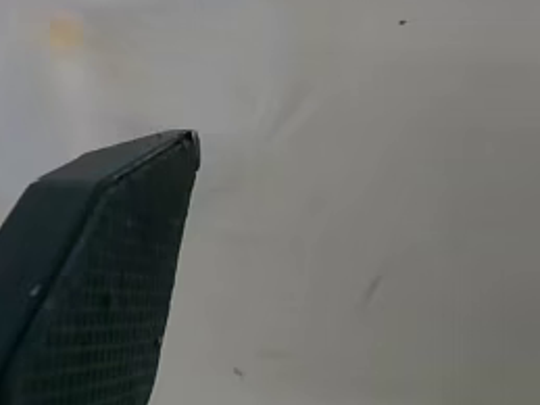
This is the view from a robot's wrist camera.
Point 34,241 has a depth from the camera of 7.2 centimeters.
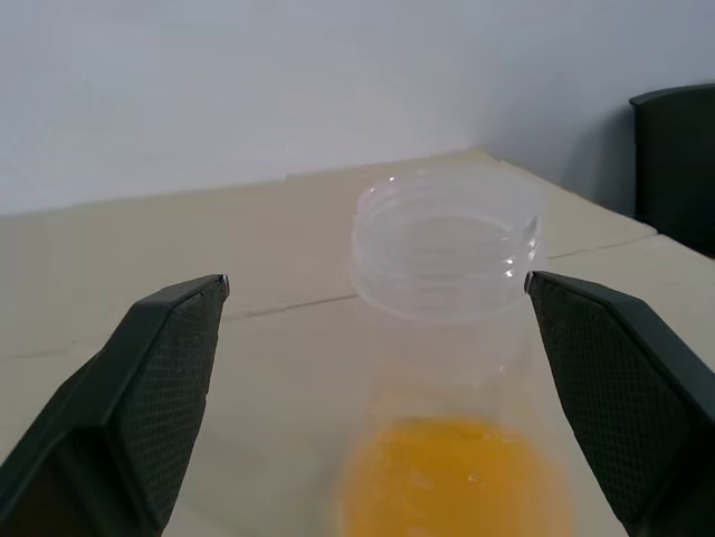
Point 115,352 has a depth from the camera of 6.4 centimeters.
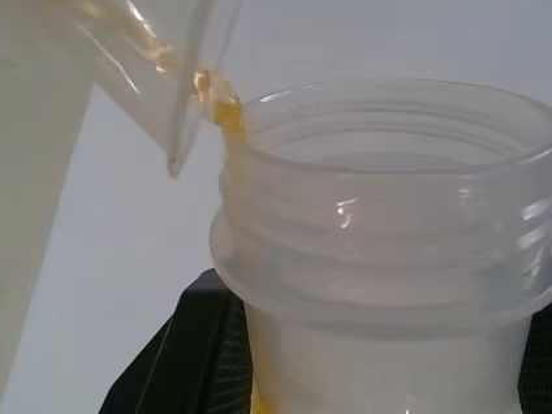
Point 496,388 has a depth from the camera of 7.8 centimeters.
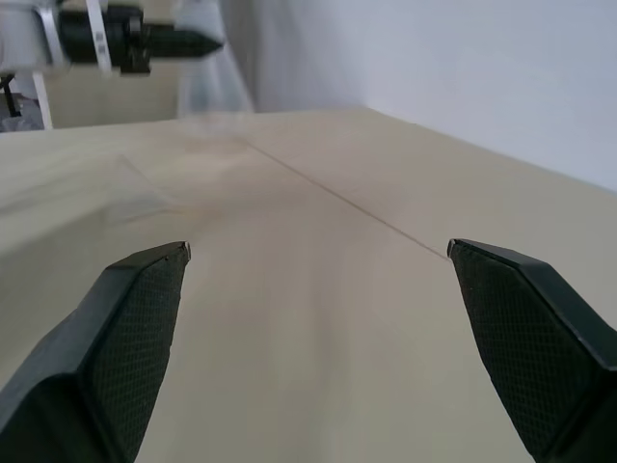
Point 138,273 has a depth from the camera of 7.3 centimeters.
